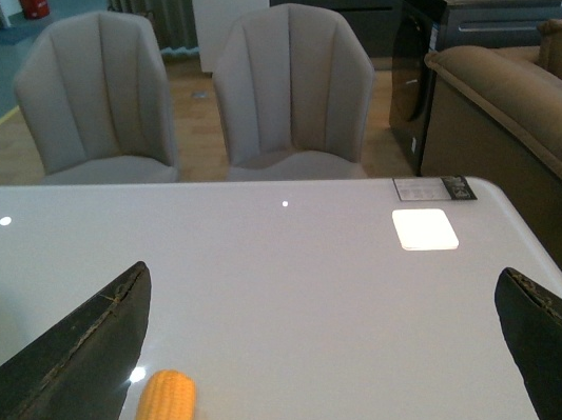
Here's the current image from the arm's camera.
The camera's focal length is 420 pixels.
How much farther forward along the approach axis is the corn at column 169, row 394 than the fingertips?
1. 9.8cm
2. 42.8cm
3. 16.0cm
4. 26.2cm
3
the move, not forward, that aims the claw at the corn at column 169, row 394?
1. right 11.8cm; up 28.9cm
2. left 11.8cm; up 28.9cm
3. left 11.8cm; down 28.9cm
4. right 11.8cm; down 28.9cm
3
